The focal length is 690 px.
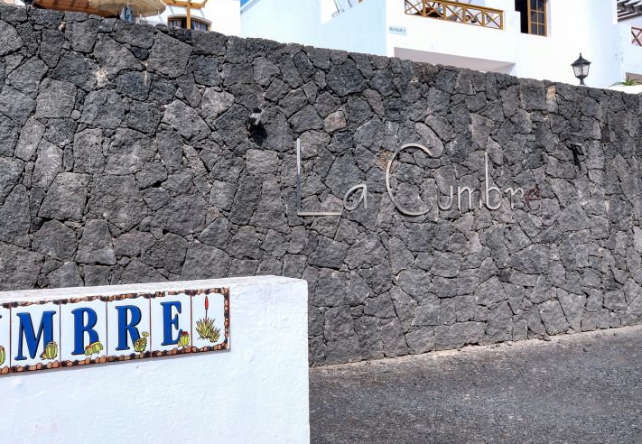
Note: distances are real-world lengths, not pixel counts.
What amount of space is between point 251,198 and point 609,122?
5.09 meters

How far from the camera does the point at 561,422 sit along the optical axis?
5283 millimetres

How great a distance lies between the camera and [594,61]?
17.6 metres

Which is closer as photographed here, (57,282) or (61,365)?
(61,365)

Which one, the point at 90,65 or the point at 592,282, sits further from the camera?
the point at 592,282

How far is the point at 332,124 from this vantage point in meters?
6.68

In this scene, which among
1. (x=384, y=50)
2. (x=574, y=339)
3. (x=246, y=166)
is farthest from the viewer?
(x=384, y=50)

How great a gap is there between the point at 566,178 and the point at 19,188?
6.14 metres

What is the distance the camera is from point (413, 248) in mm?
7121

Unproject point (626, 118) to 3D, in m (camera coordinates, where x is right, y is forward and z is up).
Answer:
(3.88, 9.00, 1.32)

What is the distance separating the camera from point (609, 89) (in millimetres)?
9039

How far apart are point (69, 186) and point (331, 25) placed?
35.3 feet

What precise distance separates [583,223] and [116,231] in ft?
18.6

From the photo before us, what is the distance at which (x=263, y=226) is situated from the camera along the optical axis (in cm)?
626

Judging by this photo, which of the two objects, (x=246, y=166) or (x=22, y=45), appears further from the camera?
(x=246, y=166)

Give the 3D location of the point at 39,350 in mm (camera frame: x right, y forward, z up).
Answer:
(-945, 2251, -431)

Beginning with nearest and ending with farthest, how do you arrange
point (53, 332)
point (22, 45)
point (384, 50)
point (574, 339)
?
point (53, 332), point (22, 45), point (574, 339), point (384, 50)

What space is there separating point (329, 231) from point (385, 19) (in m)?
7.79

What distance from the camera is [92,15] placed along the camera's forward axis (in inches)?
216

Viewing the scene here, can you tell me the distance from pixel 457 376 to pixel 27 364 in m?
4.83

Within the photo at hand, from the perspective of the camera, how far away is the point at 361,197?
6814mm

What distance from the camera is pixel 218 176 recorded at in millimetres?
6068

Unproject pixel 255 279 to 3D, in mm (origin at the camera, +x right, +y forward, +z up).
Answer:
(-273, 2847, -238)
